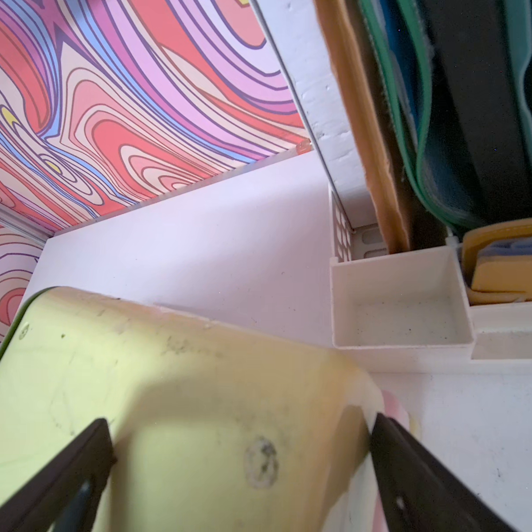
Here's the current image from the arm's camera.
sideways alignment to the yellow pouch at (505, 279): 15.3 cm to the right
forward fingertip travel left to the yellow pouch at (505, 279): 9.5 cm
